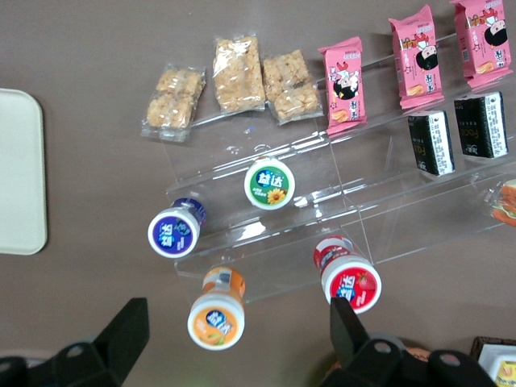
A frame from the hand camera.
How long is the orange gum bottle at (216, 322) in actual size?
Approx. 92 mm.
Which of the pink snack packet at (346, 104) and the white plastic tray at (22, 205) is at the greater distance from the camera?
The white plastic tray.
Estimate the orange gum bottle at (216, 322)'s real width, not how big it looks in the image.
Approx. 49 mm.
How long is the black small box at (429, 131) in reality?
Approx. 76 mm.
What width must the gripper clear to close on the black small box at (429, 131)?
Approx. 44 mm.
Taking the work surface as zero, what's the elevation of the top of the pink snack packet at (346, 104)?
Approx. 68 mm.
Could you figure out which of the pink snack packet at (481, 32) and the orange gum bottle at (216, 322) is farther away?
The pink snack packet.
